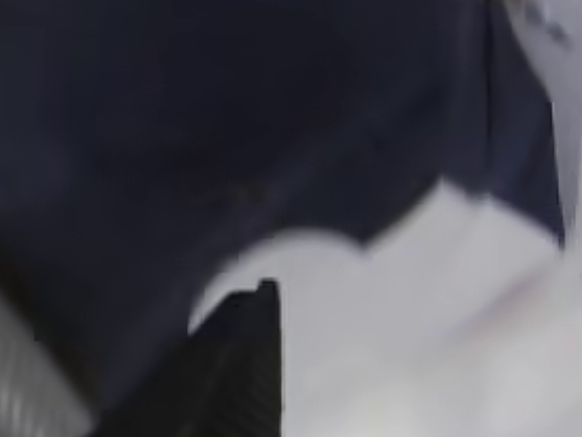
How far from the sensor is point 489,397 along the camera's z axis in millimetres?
326

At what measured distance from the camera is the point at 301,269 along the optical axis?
363 mm

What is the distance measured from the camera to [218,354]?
0.101m

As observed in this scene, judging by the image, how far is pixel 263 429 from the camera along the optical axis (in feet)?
0.363

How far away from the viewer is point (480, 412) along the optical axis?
32.7 cm

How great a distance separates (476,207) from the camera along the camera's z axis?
0.341 meters

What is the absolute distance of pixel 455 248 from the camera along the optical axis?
0.341m

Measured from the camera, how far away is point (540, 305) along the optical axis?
1.067 ft

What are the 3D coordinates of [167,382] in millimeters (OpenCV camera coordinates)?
(-11, 14, 98)

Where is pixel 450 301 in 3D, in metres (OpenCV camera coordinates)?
(0.051, 0.027, 0.338)

